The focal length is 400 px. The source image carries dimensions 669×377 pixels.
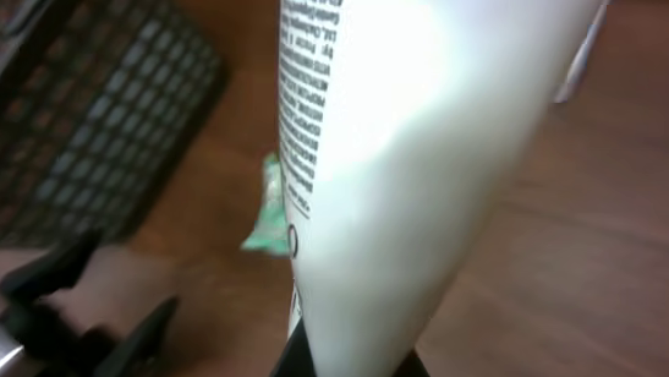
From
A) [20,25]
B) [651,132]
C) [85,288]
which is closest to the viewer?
[20,25]

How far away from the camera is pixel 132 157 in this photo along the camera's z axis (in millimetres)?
532

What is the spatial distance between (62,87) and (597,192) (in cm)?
56.6

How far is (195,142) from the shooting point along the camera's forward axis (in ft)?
2.03

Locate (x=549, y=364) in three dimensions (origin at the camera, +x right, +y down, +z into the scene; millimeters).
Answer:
(209, 170, 375)

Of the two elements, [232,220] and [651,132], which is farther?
[232,220]

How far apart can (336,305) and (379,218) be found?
0.68 inches

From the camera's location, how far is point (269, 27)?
2.064 feet

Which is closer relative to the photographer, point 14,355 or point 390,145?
point 390,145

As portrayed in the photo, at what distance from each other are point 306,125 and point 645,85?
1.619ft

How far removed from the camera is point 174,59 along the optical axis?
1.676ft

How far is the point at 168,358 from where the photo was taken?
0.53m

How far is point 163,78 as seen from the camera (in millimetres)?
511

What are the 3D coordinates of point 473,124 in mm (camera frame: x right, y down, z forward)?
(21, -10, 59)

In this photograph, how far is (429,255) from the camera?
0.07 m

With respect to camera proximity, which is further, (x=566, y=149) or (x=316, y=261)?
(x=566, y=149)

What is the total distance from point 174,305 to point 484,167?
1.219 ft

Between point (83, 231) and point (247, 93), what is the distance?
11.47 inches

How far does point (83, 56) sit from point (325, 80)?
1.501ft

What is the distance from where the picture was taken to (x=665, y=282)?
1.180 ft

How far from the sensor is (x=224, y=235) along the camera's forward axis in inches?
21.69

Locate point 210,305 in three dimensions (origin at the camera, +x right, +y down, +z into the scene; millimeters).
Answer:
(-162, 154, 529)

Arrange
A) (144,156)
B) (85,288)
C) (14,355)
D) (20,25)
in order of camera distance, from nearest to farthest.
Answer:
(14,355), (20,25), (144,156), (85,288)
